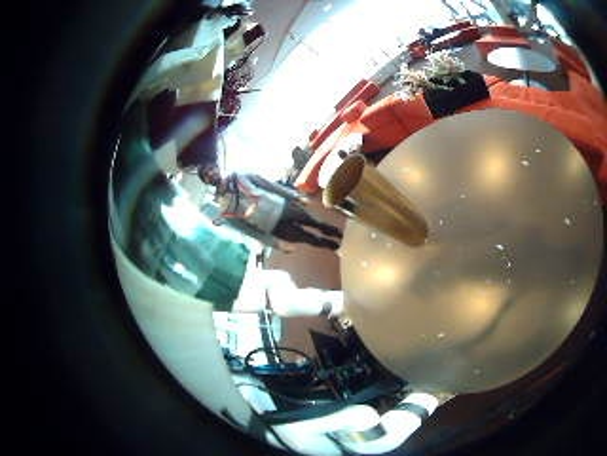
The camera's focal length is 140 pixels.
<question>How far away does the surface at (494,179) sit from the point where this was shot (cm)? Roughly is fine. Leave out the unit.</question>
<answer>29</answer>
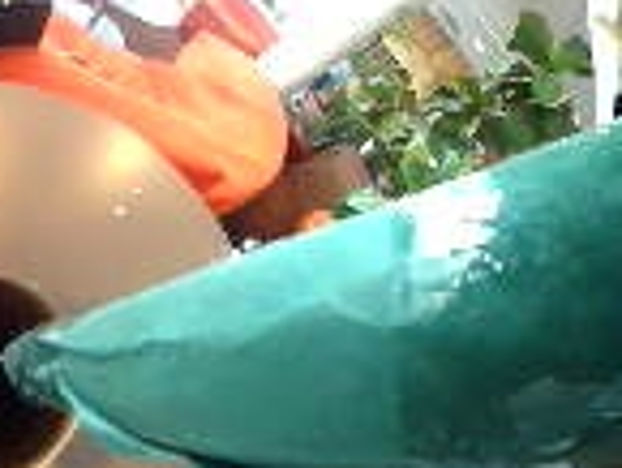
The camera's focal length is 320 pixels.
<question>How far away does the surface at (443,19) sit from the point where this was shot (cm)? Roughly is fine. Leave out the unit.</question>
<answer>494</answer>
